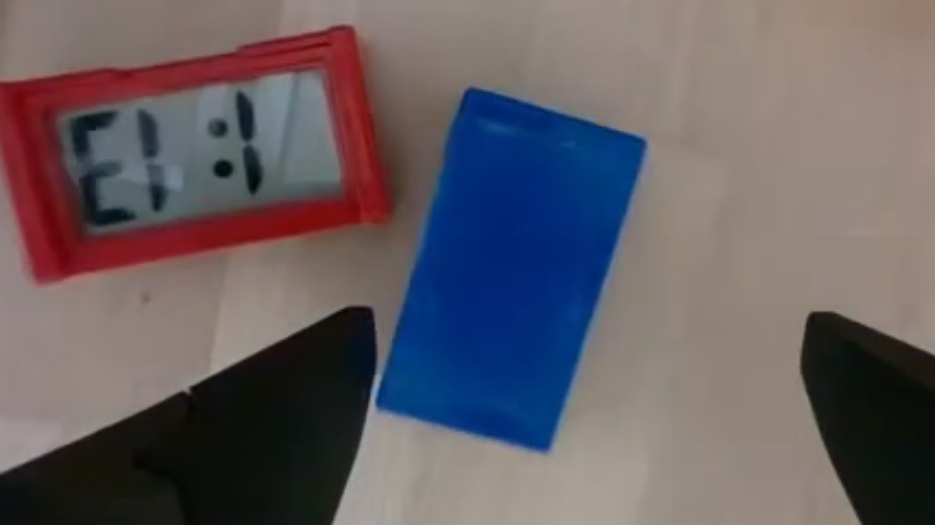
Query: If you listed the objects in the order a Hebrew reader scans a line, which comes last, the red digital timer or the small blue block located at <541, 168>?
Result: the red digital timer
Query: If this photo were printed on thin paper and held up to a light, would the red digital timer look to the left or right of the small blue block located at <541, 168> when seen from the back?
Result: right
